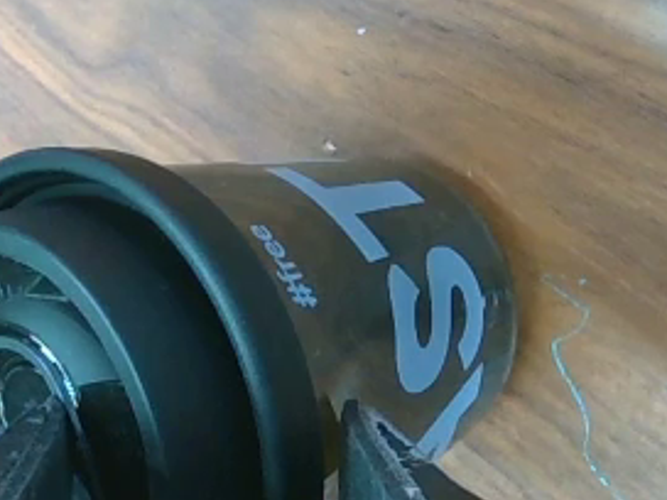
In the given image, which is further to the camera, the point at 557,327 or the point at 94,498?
the point at 557,327

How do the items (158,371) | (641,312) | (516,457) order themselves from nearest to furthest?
(158,371) → (641,312) → (516,457)

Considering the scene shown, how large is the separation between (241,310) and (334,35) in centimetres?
11.5

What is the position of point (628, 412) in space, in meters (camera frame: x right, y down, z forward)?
(0.058, 0.033, 0.198)

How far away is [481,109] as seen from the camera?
0.682 feet

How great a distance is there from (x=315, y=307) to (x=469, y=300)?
1.94 inches

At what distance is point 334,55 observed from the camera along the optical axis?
0.229 metres

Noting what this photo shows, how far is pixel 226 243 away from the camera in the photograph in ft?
0.442

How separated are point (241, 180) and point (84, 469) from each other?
0.054 meters

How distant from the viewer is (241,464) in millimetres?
131

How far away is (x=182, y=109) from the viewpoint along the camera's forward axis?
267 mm

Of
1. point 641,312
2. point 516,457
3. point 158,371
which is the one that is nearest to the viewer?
point 158,371

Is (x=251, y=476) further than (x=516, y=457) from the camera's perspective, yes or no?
No

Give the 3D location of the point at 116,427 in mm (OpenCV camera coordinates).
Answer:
(-31, 25, 132)

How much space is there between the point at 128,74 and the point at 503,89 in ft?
0.397

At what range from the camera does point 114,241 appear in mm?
136

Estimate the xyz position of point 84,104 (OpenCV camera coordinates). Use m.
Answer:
(-0.077, -0.045, 0.294)

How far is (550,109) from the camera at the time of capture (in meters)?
0.198

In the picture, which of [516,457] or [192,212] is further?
[516,457]

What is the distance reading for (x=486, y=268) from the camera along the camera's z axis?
0.197 m

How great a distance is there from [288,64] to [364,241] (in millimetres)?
88

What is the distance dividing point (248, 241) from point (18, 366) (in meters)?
0.042

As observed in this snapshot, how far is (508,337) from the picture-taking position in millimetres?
202
